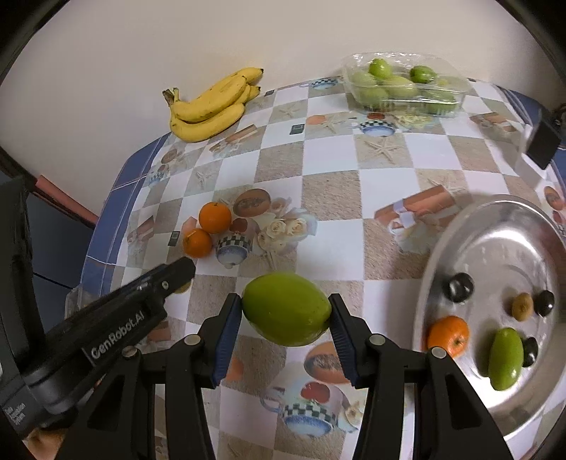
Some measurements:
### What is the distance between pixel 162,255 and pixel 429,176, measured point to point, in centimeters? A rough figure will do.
Best guess: 37 cm.

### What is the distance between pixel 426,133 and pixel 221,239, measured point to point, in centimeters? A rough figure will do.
Best guess: 30 cm.

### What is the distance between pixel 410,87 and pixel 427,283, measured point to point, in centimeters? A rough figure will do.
Best guess: 24 cm.

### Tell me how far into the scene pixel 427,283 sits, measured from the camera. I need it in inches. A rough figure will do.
It's 5 in away.

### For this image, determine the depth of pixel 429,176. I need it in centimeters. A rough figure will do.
Somewhere near 19 cm.

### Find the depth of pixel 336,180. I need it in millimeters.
Pixel 336,180 sits about 231 mm away.

